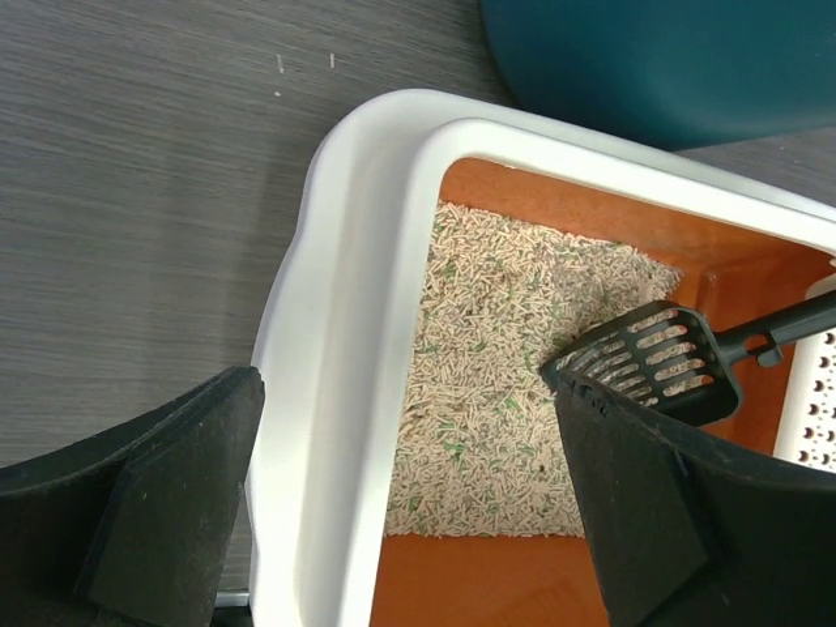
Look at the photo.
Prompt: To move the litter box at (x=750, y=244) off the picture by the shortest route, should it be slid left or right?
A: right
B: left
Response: A

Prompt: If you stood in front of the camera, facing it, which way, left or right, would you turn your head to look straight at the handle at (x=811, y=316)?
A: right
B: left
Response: B

